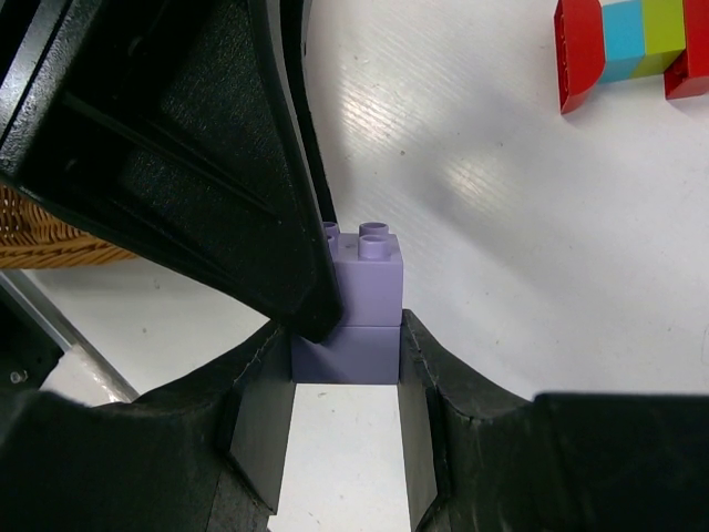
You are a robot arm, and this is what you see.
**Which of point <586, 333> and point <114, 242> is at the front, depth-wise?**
point <114, 242>

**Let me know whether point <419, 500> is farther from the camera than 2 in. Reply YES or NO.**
YES

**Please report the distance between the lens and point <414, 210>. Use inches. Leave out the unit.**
11.6

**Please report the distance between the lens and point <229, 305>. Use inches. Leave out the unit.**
13.1

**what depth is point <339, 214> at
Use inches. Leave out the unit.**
12.2

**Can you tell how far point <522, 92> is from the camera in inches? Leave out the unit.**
10.9

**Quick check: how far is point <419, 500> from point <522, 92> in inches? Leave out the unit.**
10.4

